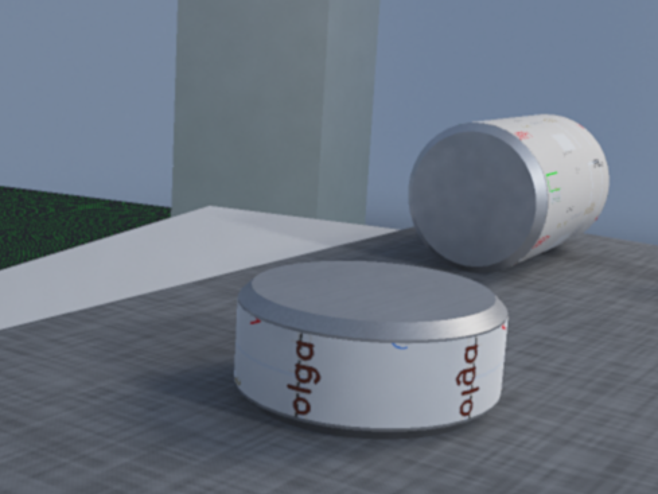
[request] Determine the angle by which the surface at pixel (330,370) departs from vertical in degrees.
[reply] 0°.
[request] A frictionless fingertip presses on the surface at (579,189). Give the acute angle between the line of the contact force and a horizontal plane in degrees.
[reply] 7°.
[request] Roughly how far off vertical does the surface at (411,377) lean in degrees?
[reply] 0°.
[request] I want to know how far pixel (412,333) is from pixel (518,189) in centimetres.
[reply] 21.9 cm.
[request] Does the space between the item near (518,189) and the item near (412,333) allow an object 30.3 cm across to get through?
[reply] Nope.
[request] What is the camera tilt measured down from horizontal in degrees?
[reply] 12°.
